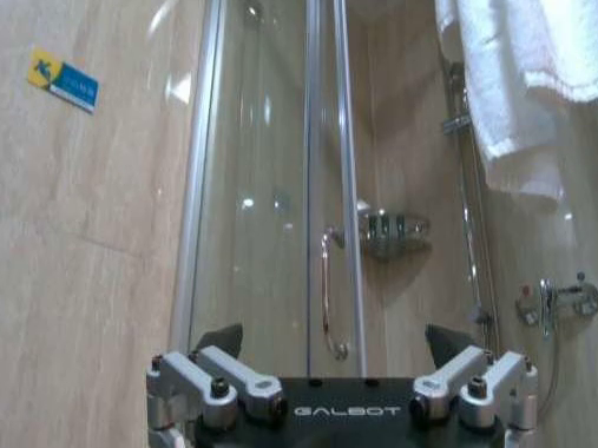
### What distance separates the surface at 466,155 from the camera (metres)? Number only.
1.417

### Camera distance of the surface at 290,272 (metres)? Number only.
0.679

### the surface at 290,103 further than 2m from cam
No.

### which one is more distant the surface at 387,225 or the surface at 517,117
surface at 387,225

